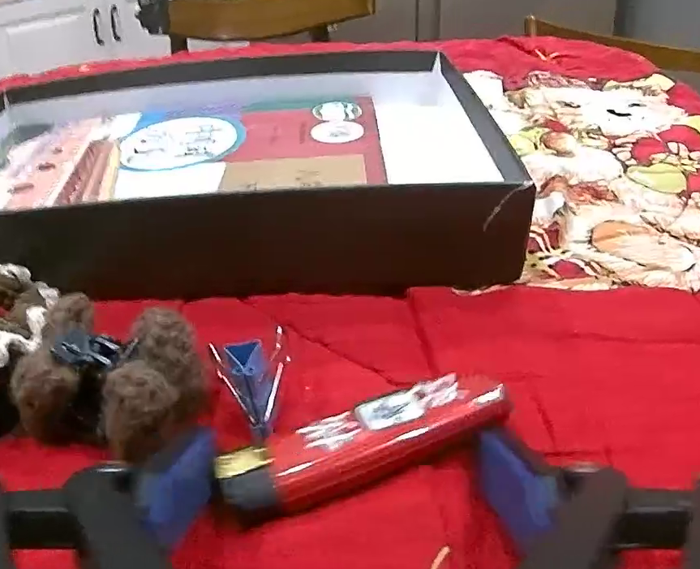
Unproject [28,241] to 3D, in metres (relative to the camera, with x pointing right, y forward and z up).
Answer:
(-0.123, 0.209, 0.017)

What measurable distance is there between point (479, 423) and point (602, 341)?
0.07m

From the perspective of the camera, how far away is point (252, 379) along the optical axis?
170mm

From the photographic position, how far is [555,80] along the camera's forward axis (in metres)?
0.45

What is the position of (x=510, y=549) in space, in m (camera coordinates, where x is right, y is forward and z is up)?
(0.039, 0.134, -0.065)

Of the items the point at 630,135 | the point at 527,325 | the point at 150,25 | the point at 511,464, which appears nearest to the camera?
the point at 511,464

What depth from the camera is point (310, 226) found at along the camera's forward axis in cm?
21.0

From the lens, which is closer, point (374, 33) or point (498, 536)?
point (498, 536)

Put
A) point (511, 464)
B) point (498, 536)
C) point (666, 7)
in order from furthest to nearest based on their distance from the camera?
point (666, 7)
point (498, 536)
point (511, 464)

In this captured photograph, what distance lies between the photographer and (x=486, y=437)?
14.3 centimetres

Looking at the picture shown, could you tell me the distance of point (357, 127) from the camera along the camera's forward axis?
13.88 inches

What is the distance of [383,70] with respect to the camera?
0.39 meters

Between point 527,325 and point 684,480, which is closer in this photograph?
point 684,480

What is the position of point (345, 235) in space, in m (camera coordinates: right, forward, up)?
(-0.001, 0.213, 0.017)

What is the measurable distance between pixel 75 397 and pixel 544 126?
329 millimetres

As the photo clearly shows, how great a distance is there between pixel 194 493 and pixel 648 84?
0.49 meters

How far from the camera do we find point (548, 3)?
1.32m

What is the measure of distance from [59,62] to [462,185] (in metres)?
1.87

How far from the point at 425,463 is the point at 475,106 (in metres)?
0.20

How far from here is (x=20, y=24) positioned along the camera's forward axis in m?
1.58

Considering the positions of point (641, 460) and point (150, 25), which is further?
point (150, 25)

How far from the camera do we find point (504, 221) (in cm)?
21.1

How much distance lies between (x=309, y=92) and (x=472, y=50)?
0.662 ft
